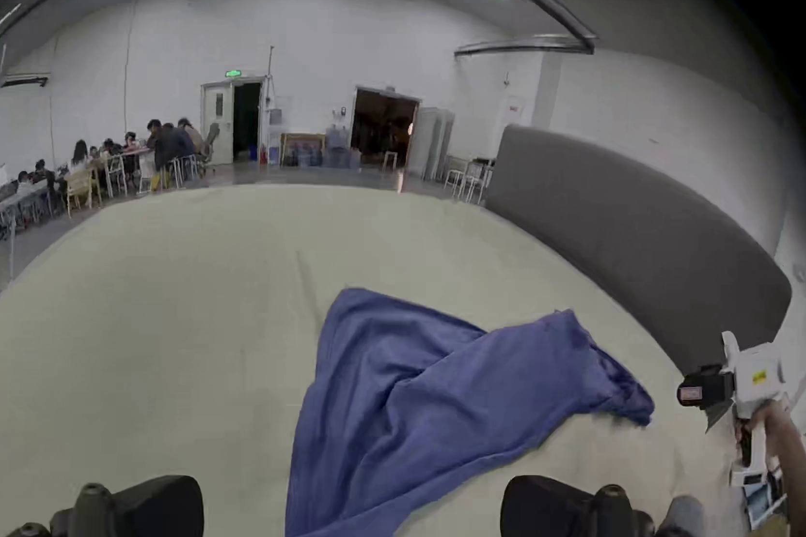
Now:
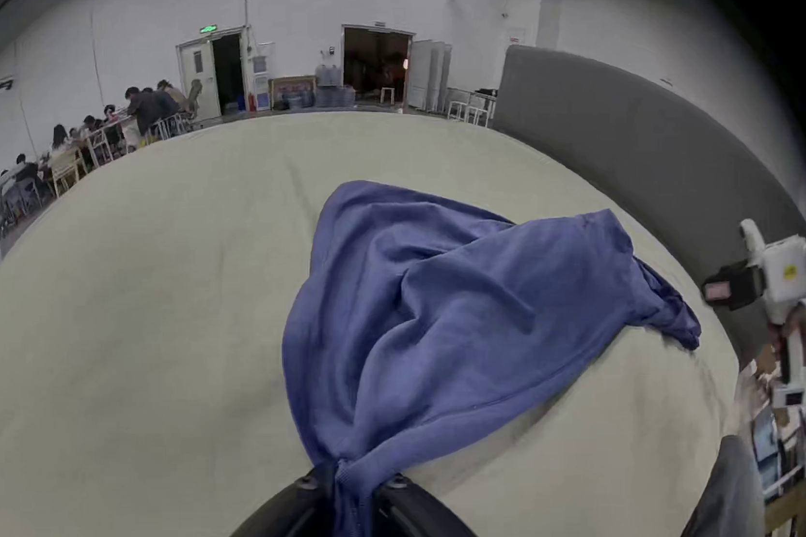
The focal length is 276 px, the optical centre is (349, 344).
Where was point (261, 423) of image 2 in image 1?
[275, 495]
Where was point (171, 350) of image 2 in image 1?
[199, 428]
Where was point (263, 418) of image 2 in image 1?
[276, 491]
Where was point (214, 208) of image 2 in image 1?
[231, 291]
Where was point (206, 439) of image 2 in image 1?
[231, 503]
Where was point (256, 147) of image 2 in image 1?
[267, 223]
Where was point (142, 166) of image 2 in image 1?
[155, 218]
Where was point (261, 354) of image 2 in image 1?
[275, 442]
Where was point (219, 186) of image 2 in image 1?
[234, 266]
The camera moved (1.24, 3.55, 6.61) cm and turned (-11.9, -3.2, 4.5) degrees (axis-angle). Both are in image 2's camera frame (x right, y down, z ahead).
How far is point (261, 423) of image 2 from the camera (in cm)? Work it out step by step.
Match in image 1: (275, 495)
Lens distortion: too large to triangulate
Estimated depth ≈ 15.6 cm
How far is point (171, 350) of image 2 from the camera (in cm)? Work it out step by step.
Match in image 1: (199, 428)
Lens distortion: too large to triangulate
Estimated depth ≈ 18.3 cm
